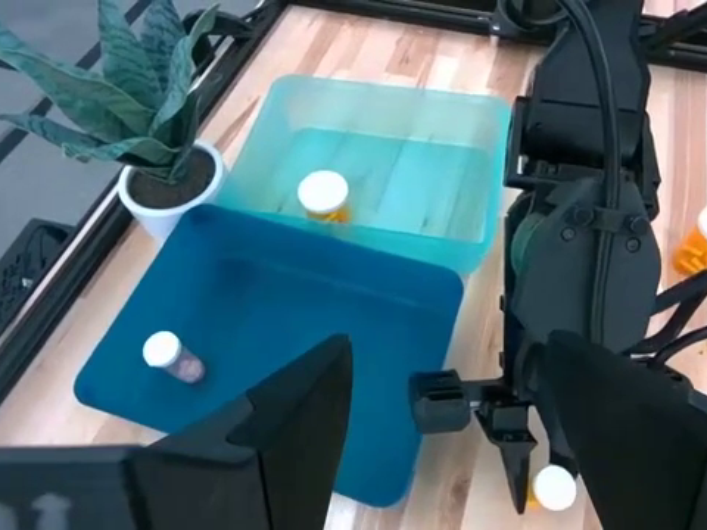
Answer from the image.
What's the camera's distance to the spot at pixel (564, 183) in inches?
9.9 inches
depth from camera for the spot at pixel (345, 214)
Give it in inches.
18.3 inches
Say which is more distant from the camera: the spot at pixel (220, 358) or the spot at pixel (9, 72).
the spot at pixel (9, 72)
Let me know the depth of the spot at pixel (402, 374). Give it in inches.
16.5 inches
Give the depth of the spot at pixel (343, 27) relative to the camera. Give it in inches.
26.9 inches
